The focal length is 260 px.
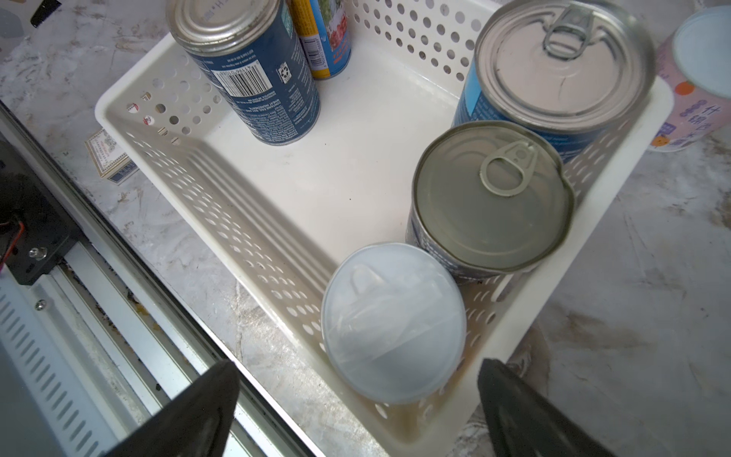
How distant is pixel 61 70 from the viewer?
355 millimetres

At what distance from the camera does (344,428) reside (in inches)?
7.90

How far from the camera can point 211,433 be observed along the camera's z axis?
3.20 inches

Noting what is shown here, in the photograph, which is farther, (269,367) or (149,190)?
(149,190)

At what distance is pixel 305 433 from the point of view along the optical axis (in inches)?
8.00

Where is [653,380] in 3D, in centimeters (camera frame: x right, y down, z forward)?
(21.1, 10.2, 18.4)

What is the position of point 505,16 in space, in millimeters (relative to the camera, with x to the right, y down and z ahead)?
(83, -113, 147)

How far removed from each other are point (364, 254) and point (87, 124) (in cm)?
41.0

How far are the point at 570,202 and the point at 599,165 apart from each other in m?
0.063

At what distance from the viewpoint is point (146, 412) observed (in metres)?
0.222

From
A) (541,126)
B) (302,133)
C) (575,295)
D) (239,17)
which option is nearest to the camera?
(541,126)

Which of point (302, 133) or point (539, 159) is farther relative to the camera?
point (302, 133)

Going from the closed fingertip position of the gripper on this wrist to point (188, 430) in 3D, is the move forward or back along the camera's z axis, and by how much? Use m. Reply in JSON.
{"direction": "back", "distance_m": 0.025}

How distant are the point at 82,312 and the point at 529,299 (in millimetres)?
387

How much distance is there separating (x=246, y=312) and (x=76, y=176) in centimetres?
27.1

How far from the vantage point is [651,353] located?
0.618 ft

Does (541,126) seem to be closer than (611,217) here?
Yes

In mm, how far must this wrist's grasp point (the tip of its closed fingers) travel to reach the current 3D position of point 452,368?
53

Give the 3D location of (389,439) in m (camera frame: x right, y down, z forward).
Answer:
(0.014, 0.096, 0.125)

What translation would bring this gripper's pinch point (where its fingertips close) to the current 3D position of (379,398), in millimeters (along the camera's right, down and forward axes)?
(9, 26, 29)

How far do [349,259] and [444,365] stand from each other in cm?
6.8

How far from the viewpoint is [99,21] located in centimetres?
37.3

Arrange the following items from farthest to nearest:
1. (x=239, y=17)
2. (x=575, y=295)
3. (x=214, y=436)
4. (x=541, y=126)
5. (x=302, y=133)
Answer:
(x=302, y=133) > (x=575, y=295) > (x=239, y=17) > (x=541, y=126) > (x=214, y=436)

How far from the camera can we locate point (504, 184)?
4.95 inches

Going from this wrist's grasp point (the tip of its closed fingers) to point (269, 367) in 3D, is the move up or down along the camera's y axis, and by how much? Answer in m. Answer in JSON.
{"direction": "down", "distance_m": 0.061}

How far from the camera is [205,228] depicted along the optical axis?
169mm

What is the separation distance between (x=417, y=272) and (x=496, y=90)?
10.0 cm
